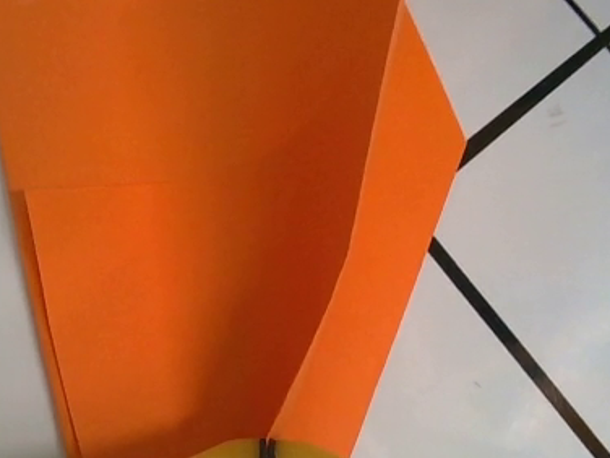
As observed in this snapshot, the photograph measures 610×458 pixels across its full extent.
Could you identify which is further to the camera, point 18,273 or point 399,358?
point 399,358

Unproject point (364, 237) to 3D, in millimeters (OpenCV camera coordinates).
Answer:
(11, 2, 125)

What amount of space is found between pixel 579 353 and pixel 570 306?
10mm

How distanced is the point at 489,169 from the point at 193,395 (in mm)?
86

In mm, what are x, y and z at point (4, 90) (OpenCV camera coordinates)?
(-50, -23, 103)

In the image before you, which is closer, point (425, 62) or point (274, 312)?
point (274, 312)

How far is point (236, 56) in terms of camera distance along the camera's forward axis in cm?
12.6

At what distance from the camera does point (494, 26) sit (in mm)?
170

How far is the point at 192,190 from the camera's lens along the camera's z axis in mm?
111

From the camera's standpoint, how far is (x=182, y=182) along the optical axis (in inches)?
4.35

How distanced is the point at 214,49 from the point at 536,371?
90 mm

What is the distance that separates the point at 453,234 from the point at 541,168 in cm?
3.6

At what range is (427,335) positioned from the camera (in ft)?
0.402

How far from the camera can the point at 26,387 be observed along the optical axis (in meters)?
0.089

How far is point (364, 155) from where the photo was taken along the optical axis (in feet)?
0.433

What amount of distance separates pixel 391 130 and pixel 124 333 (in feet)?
0.239

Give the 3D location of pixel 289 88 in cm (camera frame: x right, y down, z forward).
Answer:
(-0.3, -2.8, 12.8)

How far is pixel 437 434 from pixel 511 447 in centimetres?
1.6

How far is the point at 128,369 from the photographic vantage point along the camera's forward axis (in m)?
0.095

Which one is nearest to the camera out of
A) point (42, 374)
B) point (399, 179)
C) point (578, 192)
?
point (42, 374)

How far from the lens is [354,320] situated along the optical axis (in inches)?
4.58

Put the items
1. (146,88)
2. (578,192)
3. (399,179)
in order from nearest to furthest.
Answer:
1. (146,88)
2. (399,179)
3. (578,192)

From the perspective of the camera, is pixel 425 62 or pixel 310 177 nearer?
pixel 310 177
